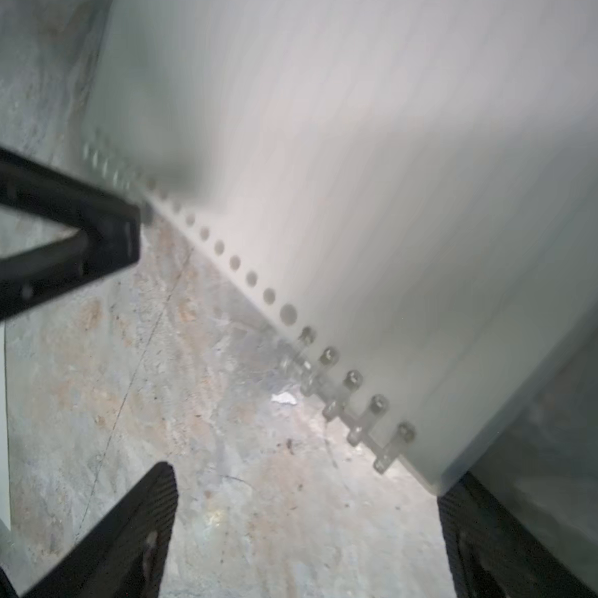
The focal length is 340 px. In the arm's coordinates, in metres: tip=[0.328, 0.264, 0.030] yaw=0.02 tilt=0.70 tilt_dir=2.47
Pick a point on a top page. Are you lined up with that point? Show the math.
Top page: pixel (385, 144)
Going straight down, the gripper lands at: (343, 445)
Offset right in the image ≈ 0.016 m
Offset up in the image ≈ 0.088 m
Image right, in the arm's axes = (cos(yaw), sin(yaw)) = (cos(0.02), sin(0.02)) = (1.000, 0.020)
Image up, in the arm's axes = (-sin(yaw), cos(yaw)) = (-0.020, 1.000)
Move = offset right × image right + offset up × image up = 0.016 × (1.000, 0.020) + 0.088 × (-0.020, 1.000) = (0.014, 0.088) m
New position = tip + move = (0.328, 0.264) + (0.014, 0.088) = (0.342, 0.352) m
Length of the move = √(0.014² + 0.088²) = 0.089 m
Lined up (within 0.02 m)? 0.089 ≥ 0.02, so no
